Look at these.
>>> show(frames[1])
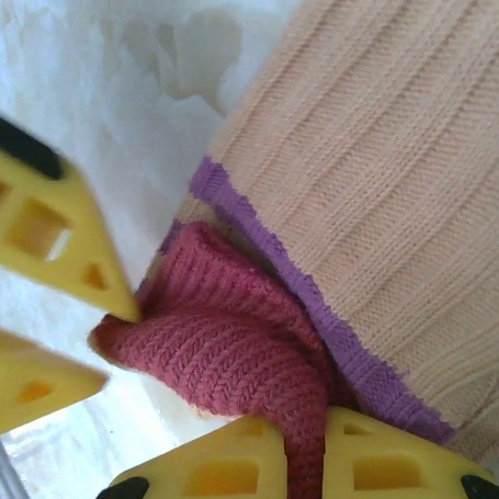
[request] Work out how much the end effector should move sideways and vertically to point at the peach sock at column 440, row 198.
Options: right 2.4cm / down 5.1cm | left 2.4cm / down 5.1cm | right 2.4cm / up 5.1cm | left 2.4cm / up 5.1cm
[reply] right 2.4cm / up 5.1cm
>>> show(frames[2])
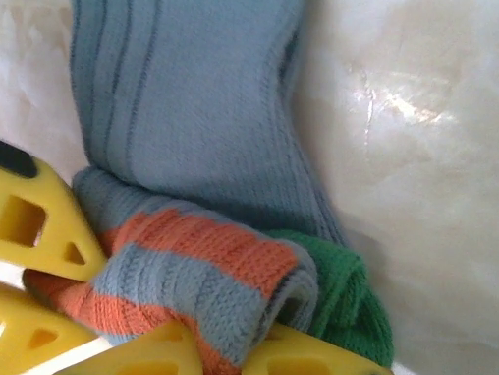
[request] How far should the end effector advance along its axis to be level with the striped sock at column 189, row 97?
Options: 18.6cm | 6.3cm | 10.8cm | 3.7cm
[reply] 3.7cm
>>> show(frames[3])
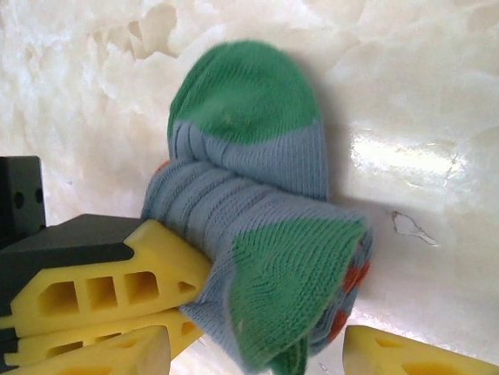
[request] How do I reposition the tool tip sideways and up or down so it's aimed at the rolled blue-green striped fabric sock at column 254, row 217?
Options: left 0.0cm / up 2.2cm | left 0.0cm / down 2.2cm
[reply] left 0.0cm / up 2.2cm
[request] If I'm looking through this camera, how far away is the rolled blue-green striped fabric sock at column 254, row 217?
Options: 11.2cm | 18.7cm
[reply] 11.2cm
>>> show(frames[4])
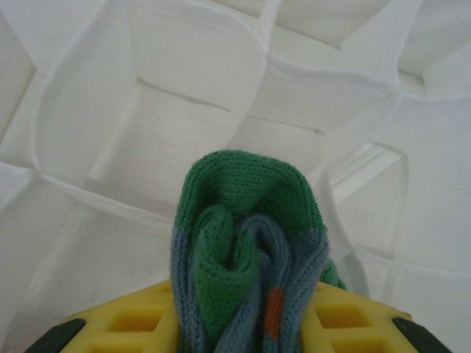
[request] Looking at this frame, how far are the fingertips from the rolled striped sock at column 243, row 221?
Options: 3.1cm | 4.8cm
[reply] 3.1cm
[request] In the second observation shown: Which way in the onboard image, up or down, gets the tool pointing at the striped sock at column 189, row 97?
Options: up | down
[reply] up
